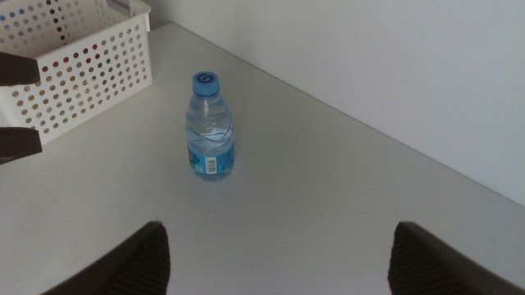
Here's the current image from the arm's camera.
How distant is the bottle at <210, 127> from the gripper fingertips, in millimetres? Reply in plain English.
I estimate 356 mm.
